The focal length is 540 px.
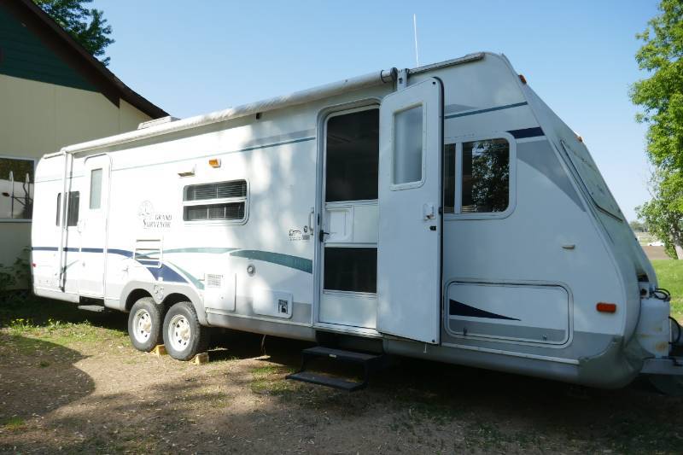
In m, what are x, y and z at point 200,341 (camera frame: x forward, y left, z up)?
(6.38, 1.66, -1.35)

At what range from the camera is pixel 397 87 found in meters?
4.82

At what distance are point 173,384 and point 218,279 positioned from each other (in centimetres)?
121

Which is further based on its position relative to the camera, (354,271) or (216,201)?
(216,201)

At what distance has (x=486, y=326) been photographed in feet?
13.9

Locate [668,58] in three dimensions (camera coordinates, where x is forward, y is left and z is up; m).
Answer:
(16.81, -10.13, 5.24)

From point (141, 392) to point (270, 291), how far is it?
1595mm

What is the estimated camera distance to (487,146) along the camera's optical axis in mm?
4422

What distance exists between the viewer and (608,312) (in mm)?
3738

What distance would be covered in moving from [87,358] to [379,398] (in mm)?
3889

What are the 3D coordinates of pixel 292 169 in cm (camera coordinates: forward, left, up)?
(556, 50, 60)

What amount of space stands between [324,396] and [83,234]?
468cm

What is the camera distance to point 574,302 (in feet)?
12.7

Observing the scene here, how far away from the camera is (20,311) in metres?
9.77

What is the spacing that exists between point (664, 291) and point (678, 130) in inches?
521

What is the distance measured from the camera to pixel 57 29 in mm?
11445

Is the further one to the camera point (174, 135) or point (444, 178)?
point (174, 135)

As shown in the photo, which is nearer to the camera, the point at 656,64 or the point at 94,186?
the point at 94,186

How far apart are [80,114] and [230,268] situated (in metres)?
8.01

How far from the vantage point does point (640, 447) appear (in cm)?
399

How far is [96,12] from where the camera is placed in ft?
62.8

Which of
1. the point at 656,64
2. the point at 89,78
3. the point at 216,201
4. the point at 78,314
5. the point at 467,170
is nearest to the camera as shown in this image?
the point at 467,170

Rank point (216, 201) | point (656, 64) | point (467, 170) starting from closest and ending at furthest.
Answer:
1. point (467, 170)
2. point (216, 201)
3. point (656, 64)
